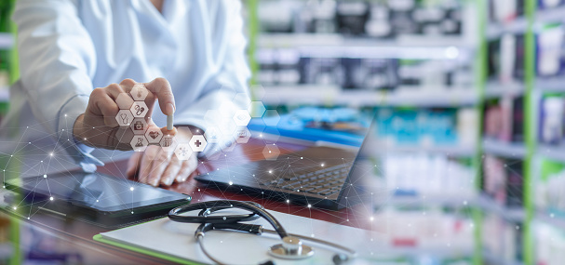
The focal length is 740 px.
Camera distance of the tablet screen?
approximately 957 millimeters

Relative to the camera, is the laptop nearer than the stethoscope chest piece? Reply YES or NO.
NO

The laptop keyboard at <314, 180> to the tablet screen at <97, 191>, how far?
approximately 298 millimeters

